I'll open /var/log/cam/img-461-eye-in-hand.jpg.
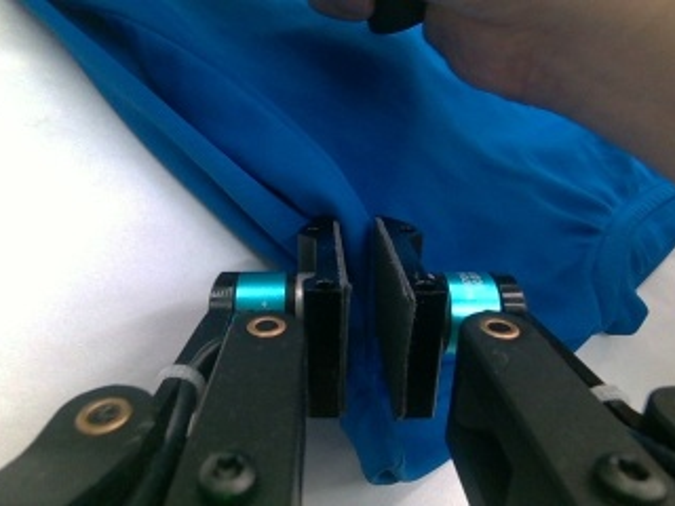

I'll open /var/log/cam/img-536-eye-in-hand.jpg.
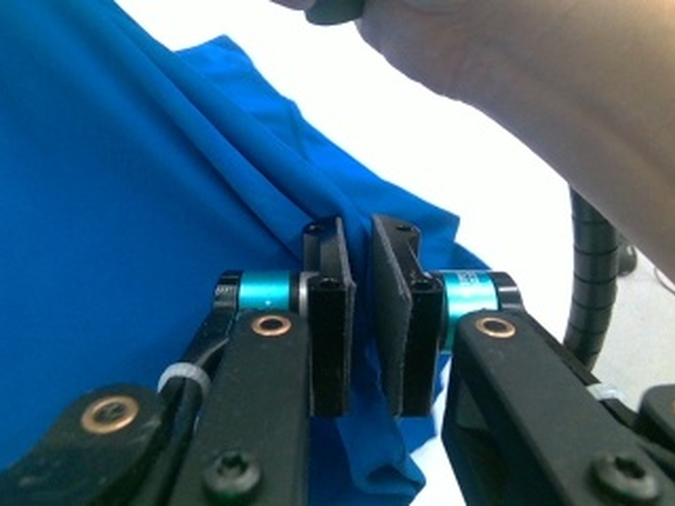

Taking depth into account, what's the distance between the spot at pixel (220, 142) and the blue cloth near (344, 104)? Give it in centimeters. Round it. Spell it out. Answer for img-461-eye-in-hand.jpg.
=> six centimetres
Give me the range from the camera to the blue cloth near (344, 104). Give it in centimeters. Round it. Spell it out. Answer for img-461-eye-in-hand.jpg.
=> sixteen centimetres
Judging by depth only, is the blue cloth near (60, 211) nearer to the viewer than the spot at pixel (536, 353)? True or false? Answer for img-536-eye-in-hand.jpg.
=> false
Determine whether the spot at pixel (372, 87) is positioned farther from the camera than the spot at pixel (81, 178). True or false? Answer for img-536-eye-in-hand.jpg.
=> true
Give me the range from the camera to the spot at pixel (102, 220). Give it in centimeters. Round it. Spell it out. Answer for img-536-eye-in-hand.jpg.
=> fifteen centimetres
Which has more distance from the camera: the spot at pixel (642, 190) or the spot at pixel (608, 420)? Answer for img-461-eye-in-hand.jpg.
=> the spot at pixel (642, 190)
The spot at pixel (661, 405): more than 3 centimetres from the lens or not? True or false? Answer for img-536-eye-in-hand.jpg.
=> true
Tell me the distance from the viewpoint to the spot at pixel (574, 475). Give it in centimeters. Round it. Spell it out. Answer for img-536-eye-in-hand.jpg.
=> five centimetres
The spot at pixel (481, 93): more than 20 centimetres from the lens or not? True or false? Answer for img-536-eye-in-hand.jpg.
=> false
